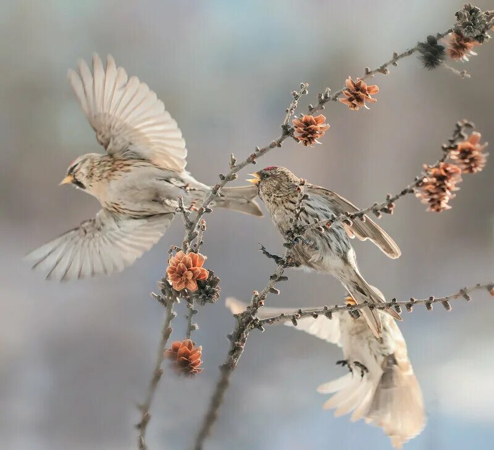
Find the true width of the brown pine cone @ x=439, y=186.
1.6 cm
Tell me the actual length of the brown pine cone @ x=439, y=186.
2.4 cm
